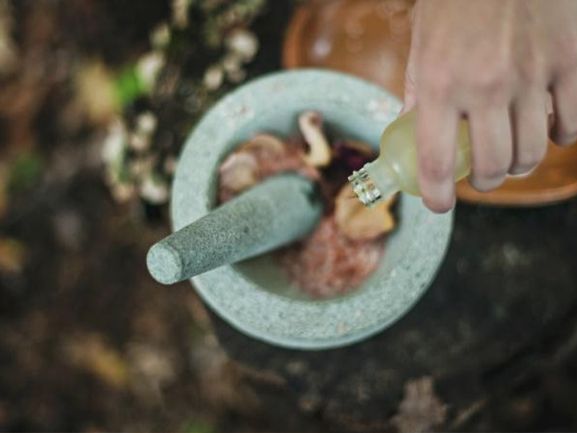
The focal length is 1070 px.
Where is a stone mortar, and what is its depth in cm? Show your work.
Position in the image: (265, 279)
Endpoints: (256, 79), (352, 341)
Apparent size = √((352 − 256)² + (341 − 79)²) = 279 px
Actual size ≈ 13.5 cm
Depth = focal length × actual size / apparent size = 1070 × 13.5 / 279 = 51.8 cm
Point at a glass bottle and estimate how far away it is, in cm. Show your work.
Position in the image: (401, 163)
Endpoints: (353, 186), (468, 131)
Apparent size = √((468 − 353)² + (186 − 131)²) = 127 px
Actual size ≈ 5.3 cm
Depth = focal length × actual size / apparent size = 1070 × 5.3 / 127 = 44.7 cm
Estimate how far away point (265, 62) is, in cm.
63.1
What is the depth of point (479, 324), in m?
0.578
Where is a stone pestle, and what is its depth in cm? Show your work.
Position in the image: (240, 229)
Endpoints: (150, 269), (316, 192)
Apparent size = √((316 − 150)² + (269 − 192)²) = 183 px
Actual size ≈ 8.3 cm
Depth = focal length × actual size / apparent size = 1070 × 8.3 / 183 = 48.5 cm
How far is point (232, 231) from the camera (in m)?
0.471
